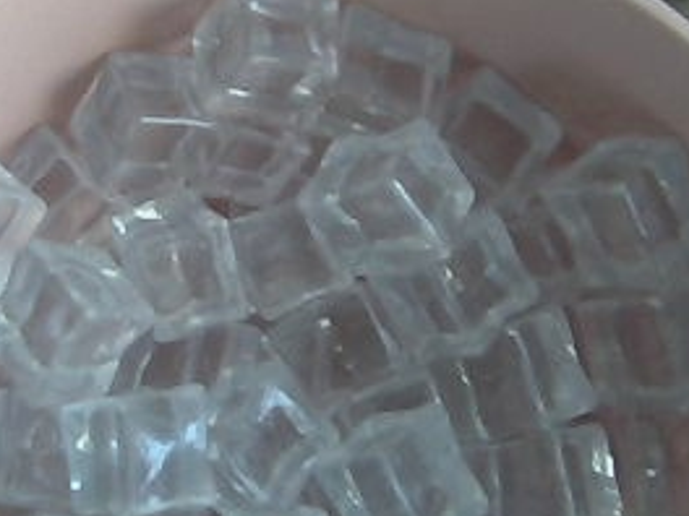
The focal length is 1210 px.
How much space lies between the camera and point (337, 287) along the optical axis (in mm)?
236

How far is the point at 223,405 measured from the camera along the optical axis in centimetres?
23.4

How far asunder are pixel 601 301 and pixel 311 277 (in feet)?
0.182

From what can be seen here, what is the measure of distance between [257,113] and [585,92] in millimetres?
62

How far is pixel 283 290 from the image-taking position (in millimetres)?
236

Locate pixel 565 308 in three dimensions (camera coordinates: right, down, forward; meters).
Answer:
(0.042, 0.010, 0.239)

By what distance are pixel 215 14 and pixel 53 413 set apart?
0.082 metres

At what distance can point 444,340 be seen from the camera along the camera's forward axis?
237mm

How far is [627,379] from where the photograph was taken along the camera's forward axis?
0.235m

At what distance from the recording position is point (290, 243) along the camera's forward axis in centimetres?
23.7

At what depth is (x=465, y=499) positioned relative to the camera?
0.774 ft

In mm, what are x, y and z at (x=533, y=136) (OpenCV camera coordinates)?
(37, -24, 241)

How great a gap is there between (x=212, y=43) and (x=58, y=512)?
0.094m

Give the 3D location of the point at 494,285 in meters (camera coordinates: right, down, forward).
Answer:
(0.029, 0.005, 0.237)

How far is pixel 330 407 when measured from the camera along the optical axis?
0.236m

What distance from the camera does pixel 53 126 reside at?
239 mm

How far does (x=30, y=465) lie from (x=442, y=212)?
92 mm

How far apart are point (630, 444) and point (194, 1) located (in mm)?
118
